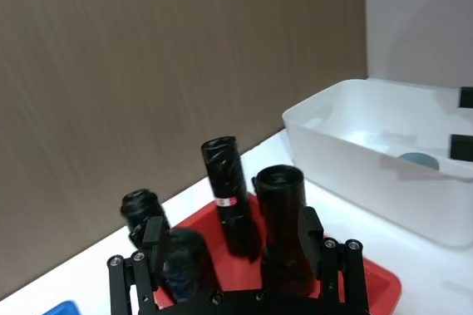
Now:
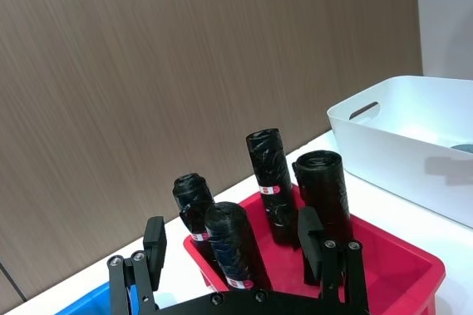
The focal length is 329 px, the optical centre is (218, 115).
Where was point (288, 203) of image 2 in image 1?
[245, 214]
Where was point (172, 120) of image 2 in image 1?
[119, 124]
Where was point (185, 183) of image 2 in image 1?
[135, 201]
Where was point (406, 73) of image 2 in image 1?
[354, 76]
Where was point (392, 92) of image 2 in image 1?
[344, 96]
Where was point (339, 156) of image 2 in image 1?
[301, 173]
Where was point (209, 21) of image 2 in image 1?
[162, 16]
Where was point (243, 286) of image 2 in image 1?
out of view
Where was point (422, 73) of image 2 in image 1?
[368, 75]
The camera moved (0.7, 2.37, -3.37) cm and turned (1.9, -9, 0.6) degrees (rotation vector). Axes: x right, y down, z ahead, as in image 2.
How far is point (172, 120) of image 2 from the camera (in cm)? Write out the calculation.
Same point in image 1: (119, 124)
Lens distortion: small
Without the rotation = (119, 124) rotated by (-1.9, 9, -0.6) degrees = (173, 135)
Parallax in y = 135 - 120 = 15 px
Pixels from centre = 135 - 115 = 20 px
Depth = (focal length * move down - pixels from centre * move ahead) / parallax = (329 * 2.37 - 20 * (-3.37)) / 15 = (779.73 - (-67.4)) / 15 = 847.13 / 15 = 56.5 cm
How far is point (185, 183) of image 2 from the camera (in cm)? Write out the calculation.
Same point in image 1: (135, 201)
Lens distortion: small
Without the rotation = (135, 201) rotated by (-1.9, 9, -0.6) degrees = (189, 211)
Parallax in y = 211 - 183 = 28 px
Pixels from centre = 211 - 115 = 96 px
Depth = (focal length * move down - pixels from centre * move ahead) / parallax = (329 * 2.37 - 96 * (-3.37)) / 28 = (779.73 - (-323.52)) / 28 = 1103.25 / 28 = 39.4 cm
